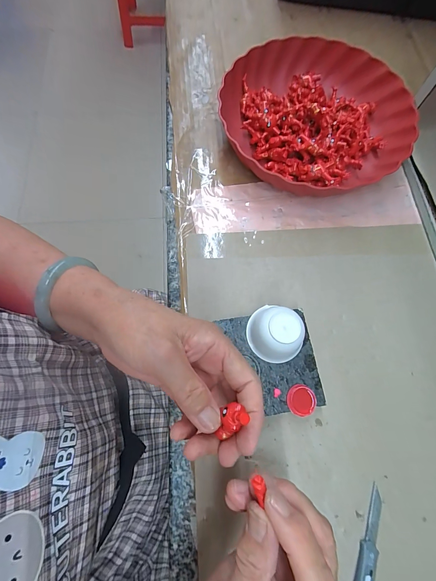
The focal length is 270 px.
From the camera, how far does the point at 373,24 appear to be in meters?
0.487

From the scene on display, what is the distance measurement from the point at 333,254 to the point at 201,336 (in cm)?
22.7

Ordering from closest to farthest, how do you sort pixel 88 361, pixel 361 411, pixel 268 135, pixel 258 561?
1. pixel 258 561
2. pixel 88 361
3. pixel 361 411
4. pixel 268 135

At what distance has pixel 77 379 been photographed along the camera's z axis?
0.770 feet

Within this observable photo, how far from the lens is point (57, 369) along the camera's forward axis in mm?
212

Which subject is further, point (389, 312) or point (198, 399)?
point (389, 312)

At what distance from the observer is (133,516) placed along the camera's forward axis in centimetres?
30.4

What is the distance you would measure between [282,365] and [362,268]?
0.161 metres

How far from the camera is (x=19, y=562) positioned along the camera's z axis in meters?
0.155

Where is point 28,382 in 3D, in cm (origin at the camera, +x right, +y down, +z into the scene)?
(-12.7, 6.1, 18.1)

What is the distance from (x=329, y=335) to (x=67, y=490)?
0.271 metres

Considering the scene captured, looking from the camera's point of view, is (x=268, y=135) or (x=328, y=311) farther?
(x=268, y=135)

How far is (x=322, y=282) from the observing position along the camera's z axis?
1.046 ft

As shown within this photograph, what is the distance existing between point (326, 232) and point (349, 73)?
25.4 centimetres

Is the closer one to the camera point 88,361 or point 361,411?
point 88,361

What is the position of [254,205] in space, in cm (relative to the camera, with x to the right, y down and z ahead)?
(4.6, -11.0, 34.8)

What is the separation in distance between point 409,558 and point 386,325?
0.211 meters

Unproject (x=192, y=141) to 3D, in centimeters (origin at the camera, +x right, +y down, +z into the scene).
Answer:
(-3.6, -20.6, 37.5)

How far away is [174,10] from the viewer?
1.606 ft

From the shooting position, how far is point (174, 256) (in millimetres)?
328

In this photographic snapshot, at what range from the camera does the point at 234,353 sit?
0.605 feet

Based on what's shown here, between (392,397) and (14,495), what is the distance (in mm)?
330

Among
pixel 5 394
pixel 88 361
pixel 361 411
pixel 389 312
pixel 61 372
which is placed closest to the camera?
pixel 5 394
